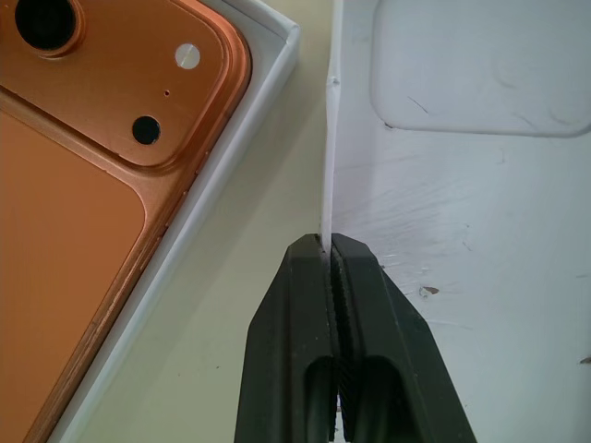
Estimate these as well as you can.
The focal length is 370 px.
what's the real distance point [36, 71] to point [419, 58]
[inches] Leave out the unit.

4.2

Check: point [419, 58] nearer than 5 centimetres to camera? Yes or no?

no

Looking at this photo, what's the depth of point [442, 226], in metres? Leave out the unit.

0.111

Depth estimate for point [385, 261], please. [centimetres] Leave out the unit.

11.2

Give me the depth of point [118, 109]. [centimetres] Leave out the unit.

9.7

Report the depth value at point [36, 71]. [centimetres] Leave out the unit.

9.6

